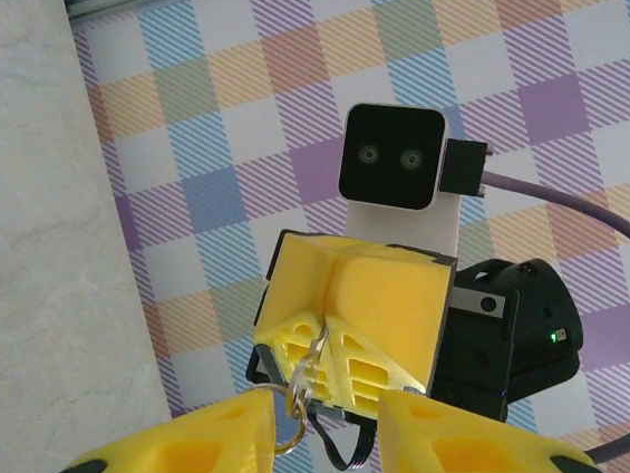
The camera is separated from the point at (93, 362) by 19 inches.
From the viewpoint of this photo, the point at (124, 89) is 27 inches away.
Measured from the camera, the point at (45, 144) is 20 inches away.
